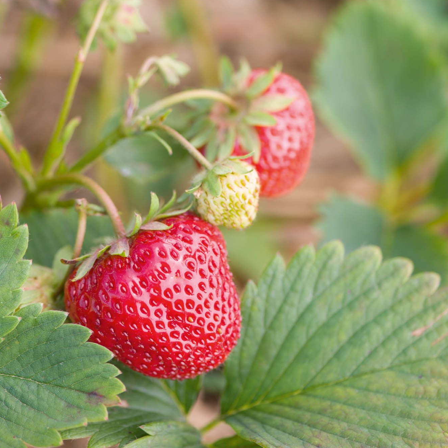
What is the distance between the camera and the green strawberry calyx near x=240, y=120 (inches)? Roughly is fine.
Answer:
8 inches
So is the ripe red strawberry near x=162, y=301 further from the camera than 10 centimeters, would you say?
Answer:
yes
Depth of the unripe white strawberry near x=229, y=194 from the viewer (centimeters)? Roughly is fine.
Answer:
18 centimeters
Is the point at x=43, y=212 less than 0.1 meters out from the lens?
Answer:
no
